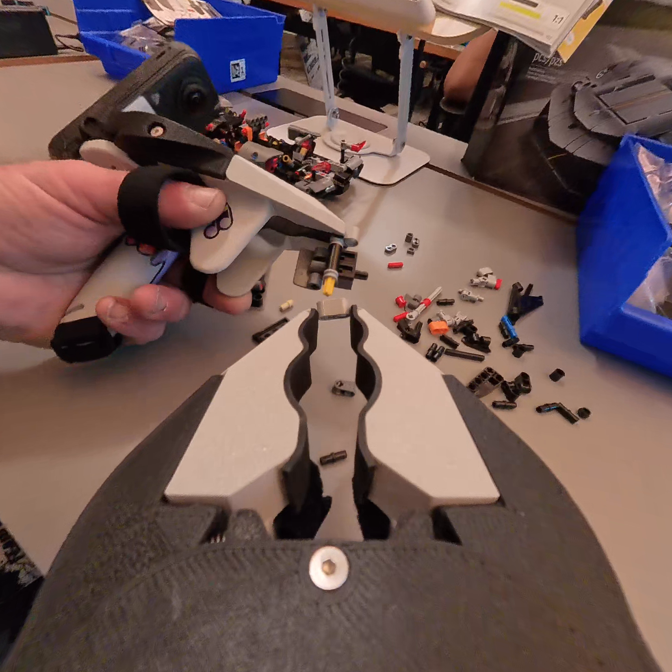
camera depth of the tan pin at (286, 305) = 26.5cm
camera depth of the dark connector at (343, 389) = 21.7cm
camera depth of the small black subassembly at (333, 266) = 16.7cm
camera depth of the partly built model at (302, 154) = 39.8cm
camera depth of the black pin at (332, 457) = 18.8cm
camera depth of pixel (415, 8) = 33.2cm
